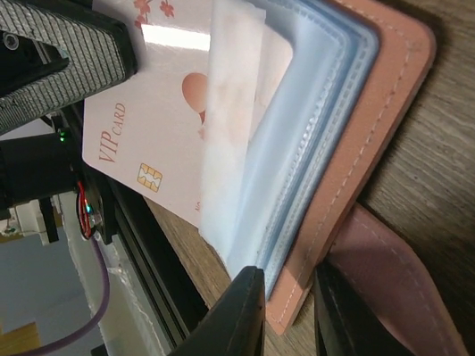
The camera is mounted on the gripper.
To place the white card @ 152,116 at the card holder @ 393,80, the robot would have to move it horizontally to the right in the image.
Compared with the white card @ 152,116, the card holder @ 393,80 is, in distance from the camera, closer.
